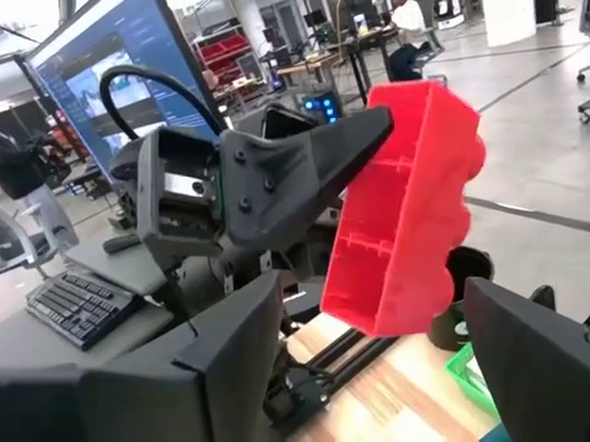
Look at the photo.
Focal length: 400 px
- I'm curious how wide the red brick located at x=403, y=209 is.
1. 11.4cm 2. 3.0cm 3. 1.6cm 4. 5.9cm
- 4.
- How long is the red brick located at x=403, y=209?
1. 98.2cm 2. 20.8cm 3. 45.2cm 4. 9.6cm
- 4.
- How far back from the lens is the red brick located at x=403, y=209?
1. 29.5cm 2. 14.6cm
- 2.
